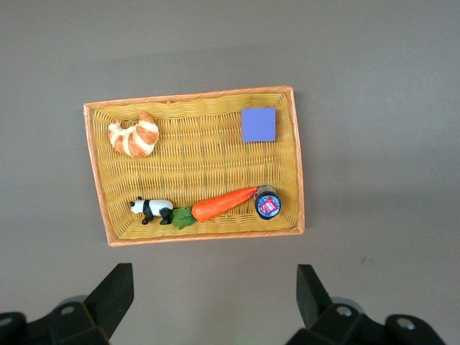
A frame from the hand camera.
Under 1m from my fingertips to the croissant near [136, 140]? yes
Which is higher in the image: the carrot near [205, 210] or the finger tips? the carrot near [205, 210]
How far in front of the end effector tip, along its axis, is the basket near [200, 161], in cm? around 43cm
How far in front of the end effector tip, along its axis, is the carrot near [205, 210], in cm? around 40cm
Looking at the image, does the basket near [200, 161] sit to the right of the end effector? no
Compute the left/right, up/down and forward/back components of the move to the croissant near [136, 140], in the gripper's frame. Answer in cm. left: 17cm, up: 10cm, forward: 38cm
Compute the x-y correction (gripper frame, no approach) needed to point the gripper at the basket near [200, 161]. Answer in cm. left: 6cm, up: 5cm
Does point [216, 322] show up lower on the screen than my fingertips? yes
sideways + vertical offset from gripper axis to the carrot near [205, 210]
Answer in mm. left: 45mm, down: 42mm
